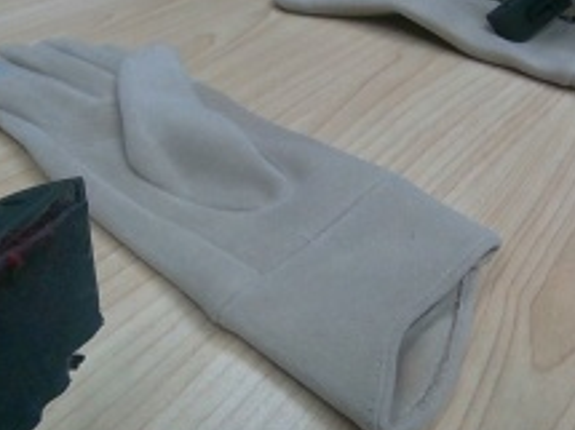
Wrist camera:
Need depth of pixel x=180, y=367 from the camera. It's 0.161 m away.
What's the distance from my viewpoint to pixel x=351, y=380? It's roughly 0.152 m from the lens.
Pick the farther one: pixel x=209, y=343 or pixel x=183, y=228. Looks like pixel x=183, y=228.
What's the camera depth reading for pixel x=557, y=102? 0.272 m, roughly.
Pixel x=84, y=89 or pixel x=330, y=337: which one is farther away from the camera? Pixel x=84, y=89 is further away.
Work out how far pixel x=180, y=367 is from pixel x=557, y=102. Best guess: 0.217 m.
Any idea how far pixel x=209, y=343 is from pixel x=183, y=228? Roughly 0.046 m.
